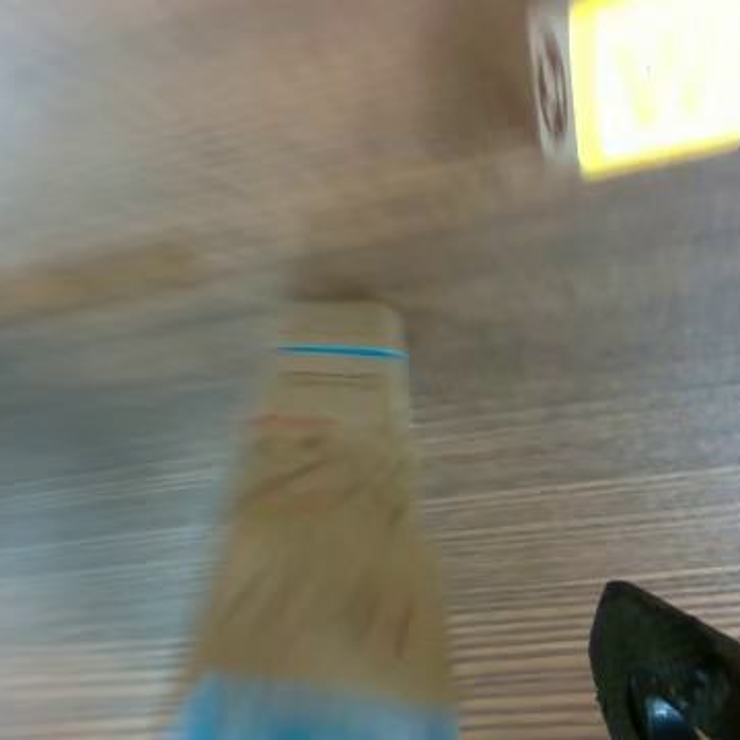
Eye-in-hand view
the depth at the tower @ 319,494? Reply in plain English.

I'd estimate 9.7 centimetres.

Distance of the yellow cube @ 648,77 from the gripper fingertips? Reply in plain English.

The fingertips are 10.9 centimetres from the yellow cube @ 648,77.

what's the side-to-side gap from the fingers to the tower @ 319,494
Reply in plain English.

0.7 centimetres to the right or so.

